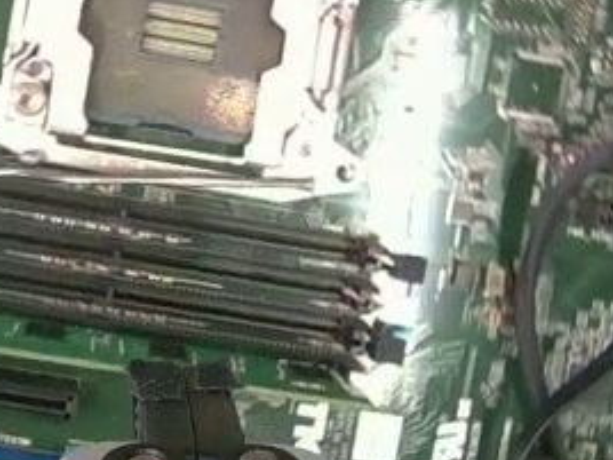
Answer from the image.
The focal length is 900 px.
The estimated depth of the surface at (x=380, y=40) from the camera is 9.1 inches.
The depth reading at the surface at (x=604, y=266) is 10.0 inches.
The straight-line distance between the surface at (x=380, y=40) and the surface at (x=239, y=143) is 1.8 inches.
